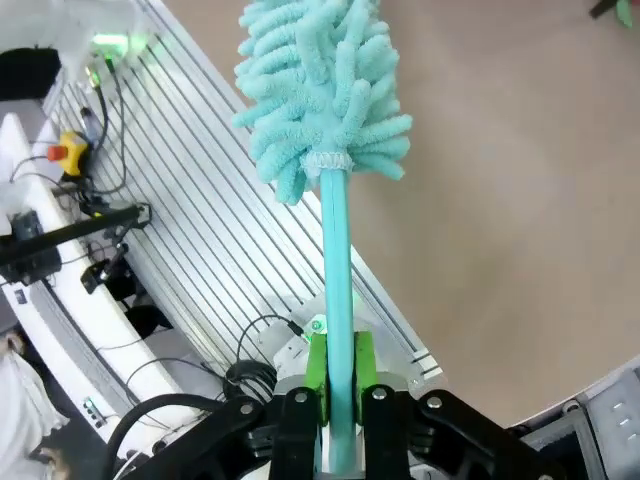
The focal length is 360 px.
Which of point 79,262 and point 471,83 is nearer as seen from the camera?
point 471,83

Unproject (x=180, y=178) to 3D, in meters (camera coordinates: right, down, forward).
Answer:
(-0.258, -0.129, 0.630)

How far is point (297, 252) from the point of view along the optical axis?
0.596 meters

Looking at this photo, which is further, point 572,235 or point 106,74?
point 106,74

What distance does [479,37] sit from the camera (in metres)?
0.304

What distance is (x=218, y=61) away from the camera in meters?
0.400

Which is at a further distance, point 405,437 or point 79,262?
point 79,262

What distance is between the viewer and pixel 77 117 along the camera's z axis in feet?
2.202

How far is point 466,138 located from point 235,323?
538 millimetres

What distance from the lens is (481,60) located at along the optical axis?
1.021 ft

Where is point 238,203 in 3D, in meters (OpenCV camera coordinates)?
(-0.138, -0.076, 0.606)

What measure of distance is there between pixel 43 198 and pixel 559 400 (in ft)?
3.436

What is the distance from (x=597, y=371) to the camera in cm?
36.0

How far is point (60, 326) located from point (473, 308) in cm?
93.0

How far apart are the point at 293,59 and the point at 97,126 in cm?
73.3

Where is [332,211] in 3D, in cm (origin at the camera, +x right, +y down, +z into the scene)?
(0.5, -1.2, 12.2)

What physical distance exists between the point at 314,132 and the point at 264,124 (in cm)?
2.1

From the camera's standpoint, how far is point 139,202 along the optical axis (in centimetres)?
67.3

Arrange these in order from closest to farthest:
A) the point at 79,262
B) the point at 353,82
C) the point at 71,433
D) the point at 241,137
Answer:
the point at 353,82
the point at 241,137
the point at 79,262
the point at 71,433

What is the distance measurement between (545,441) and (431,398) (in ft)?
5.072

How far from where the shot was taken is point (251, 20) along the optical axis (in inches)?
5.65

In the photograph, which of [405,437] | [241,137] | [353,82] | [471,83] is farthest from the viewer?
[241,137]

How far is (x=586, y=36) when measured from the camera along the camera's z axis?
0.259 m
